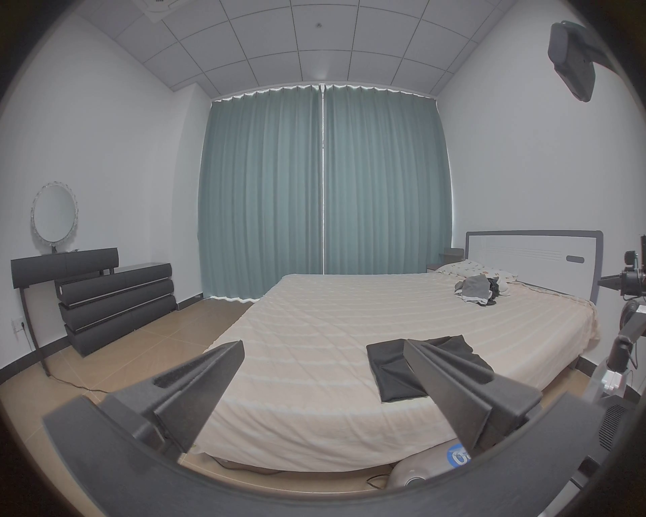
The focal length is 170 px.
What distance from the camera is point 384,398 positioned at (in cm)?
29.5

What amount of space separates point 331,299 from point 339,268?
1080 mm

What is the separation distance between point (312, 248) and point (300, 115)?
5.597ft

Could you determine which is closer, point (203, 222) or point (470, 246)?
point (470, 246)

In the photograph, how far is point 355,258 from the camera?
2018mm

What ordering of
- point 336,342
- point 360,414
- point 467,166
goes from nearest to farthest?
point 360,414
point 336,342
point 467,166

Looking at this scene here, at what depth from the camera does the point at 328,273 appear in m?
2.04

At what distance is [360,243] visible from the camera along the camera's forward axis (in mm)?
1998

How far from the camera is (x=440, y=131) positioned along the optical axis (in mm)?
1794

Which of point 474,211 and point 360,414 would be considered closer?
point 360,414

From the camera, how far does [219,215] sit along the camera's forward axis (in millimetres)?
1964

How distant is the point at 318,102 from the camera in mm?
1787

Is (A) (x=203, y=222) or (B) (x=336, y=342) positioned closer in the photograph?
(B) (x=336, y=342)

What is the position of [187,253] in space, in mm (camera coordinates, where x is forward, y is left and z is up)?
(1811, 1646, 67)

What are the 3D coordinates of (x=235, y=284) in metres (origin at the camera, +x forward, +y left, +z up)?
(2.067, 1.108, -0.324)

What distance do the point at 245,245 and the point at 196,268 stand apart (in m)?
0.76

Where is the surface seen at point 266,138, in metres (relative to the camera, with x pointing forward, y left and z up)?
(1.856, 0.702, 1.504)

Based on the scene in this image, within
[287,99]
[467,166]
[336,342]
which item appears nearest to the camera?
[336,342]

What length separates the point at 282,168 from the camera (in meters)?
1.90

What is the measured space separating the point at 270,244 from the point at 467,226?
2.34m

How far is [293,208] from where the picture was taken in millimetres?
1951

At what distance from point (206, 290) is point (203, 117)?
2.43 m

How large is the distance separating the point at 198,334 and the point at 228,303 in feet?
2.68
